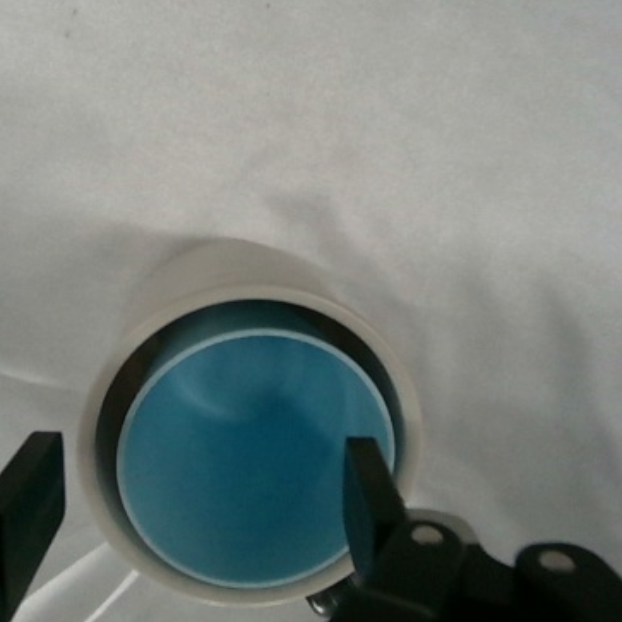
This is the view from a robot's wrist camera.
**Question:** How far in front of the tool tip does the blue cup sit along the gripper's pointing direction, ignoring sideways offset? (Unit: metres)
**Answer:** 0.081

**Question:** How far in front of the tool tip does the cloth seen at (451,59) sit along the gripper's pointing direction, ignoring sideways offset? (Unit: metres)
**Answer:** 0.095

**Question:** From the wrist camera view, is the cloth on the gripper's left side? (yes/no)
**Answer:** no

**Question:** Say whether the blue cup is left of the gripper. (yes/no)
**Answer:** no

**Question:** Tell me the up/down offset of the cloth relative to the end effector's line of sight in the wrist image. (Unit: metres) Use signs: + is down.
**Answer:** -0.118

